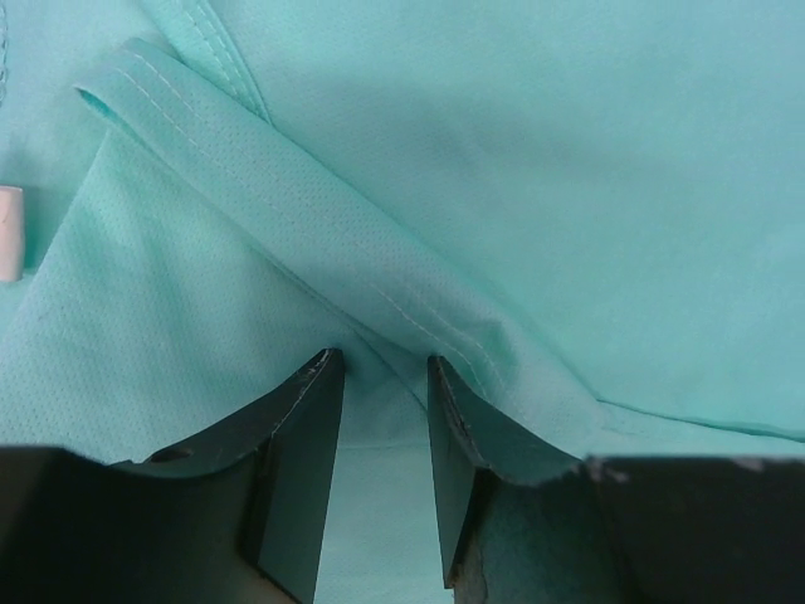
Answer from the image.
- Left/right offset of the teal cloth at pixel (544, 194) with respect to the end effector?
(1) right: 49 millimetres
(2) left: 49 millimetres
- 1
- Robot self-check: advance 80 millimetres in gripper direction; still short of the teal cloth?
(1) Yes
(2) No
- 2
